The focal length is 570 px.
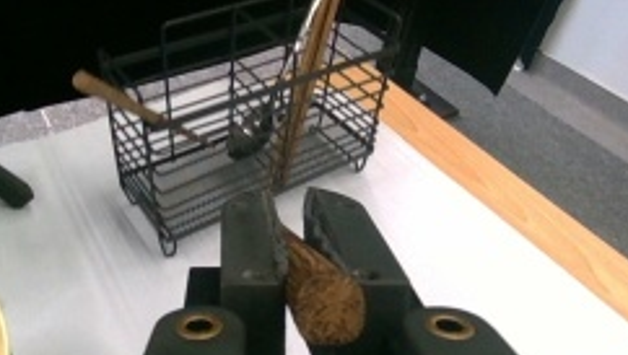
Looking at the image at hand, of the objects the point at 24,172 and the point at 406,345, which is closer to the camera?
the point at 406,345

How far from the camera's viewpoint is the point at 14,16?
3.455 feet

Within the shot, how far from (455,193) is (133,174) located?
0.904 feet

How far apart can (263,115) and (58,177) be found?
182 mm

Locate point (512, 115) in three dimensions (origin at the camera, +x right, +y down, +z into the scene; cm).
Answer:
(58.7, -18.5, 180.0)

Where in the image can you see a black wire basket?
(260,112)

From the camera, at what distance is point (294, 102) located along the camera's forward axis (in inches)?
17.31

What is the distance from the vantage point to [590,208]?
1530 mm

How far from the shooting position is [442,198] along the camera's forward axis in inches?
19.82

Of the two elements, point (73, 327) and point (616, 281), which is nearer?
point (73, 327)

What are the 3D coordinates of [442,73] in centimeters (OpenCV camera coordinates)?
(41.0, -33.7, 193.5)

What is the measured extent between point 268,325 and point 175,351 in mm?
19

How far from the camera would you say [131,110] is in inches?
11.00

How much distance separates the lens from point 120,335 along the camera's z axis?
1.172 feet

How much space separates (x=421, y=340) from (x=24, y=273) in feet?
1.269

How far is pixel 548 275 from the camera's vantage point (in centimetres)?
45.3

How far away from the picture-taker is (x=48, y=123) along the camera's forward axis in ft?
4.857

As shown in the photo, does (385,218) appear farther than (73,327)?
Yes
